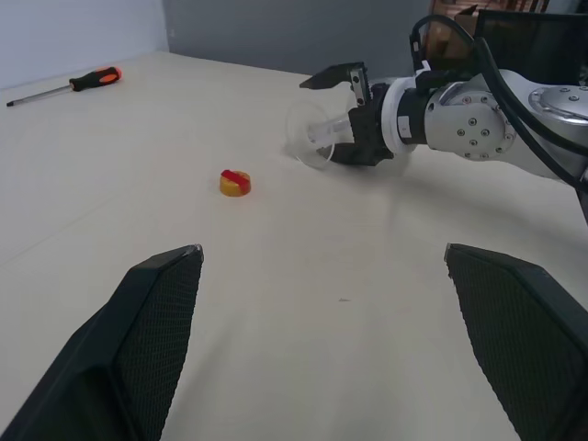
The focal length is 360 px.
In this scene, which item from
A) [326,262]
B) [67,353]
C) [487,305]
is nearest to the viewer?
[67,353]

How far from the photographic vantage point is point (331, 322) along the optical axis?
0.738 ft

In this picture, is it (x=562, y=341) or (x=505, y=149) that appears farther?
(x=505, y=149)

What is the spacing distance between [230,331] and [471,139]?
0.23 m

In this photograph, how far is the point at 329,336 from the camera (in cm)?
21.7

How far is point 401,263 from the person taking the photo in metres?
0.27

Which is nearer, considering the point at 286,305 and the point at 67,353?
the point at 67,353

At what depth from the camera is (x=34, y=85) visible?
593 mm

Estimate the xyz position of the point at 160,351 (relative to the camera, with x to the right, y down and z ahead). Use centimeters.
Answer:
(-2.7, 2.6, 7.2)

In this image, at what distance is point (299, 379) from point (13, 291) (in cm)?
19.5

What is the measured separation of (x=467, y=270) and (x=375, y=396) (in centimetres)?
12.2

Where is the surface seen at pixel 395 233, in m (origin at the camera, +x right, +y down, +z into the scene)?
(0.083, 0.008, 0.298)

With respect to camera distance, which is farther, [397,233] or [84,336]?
[397,233]

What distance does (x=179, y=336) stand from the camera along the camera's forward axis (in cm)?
8.3

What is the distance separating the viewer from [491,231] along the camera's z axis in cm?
30.4

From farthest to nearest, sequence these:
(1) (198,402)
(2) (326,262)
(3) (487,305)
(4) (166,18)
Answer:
(4) (166,18)
(2) (326,262)
(1) (198,402)
(3) (487,305)

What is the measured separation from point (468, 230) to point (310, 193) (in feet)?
0.46

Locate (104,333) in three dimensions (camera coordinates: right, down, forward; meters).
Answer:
(-0.032, 0.018, 0.061)

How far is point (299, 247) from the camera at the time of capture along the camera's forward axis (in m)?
0.28

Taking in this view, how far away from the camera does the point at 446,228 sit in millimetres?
307

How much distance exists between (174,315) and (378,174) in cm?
32.6

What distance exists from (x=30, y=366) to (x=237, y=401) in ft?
0.38

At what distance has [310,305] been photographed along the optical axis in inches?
9.26
